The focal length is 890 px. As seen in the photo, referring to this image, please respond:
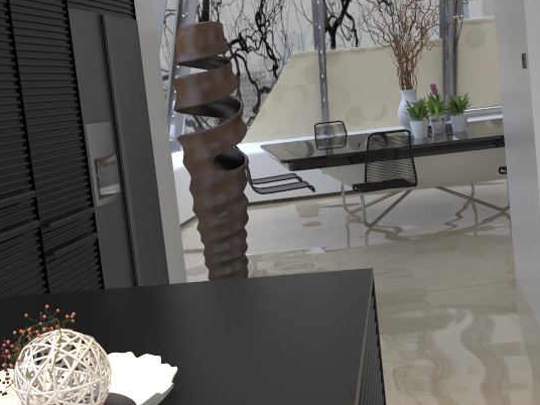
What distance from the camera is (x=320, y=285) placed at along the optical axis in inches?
80.5

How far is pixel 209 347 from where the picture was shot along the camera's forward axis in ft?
5.38

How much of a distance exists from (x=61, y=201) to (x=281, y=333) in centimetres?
247

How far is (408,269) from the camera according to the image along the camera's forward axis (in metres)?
6.15

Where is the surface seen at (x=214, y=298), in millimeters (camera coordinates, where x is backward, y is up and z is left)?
(-2033, -218, 127)

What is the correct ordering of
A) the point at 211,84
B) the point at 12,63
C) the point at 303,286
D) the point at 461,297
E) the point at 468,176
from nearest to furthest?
the point at 303,286 → the point at 12,63 → the point at 461,297 → the point at 211,84 → the point at 468,176

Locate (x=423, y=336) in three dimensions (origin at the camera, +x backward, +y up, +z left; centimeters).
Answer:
(-452, -68, -78)

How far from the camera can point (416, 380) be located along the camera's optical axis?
3.89 metres

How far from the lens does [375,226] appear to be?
26.7 feet

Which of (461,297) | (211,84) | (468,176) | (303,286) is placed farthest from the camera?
(468,176)

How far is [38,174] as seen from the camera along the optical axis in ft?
12.2

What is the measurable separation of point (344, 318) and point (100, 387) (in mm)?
578

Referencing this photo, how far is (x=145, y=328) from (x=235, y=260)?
4.40 meters

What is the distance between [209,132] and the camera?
600 cm

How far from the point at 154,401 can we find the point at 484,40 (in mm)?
10182

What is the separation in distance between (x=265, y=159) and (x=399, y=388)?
22.5ft

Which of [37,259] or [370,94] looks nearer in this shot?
[37,259]

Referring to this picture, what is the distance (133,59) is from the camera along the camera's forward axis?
5.03m

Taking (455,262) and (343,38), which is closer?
(455,262)

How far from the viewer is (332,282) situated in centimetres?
206

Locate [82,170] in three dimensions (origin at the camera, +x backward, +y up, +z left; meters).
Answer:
(-4.18, 0.15, 0.88)

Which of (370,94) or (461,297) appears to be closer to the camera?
(461,297)

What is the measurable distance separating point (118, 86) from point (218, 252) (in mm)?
1783
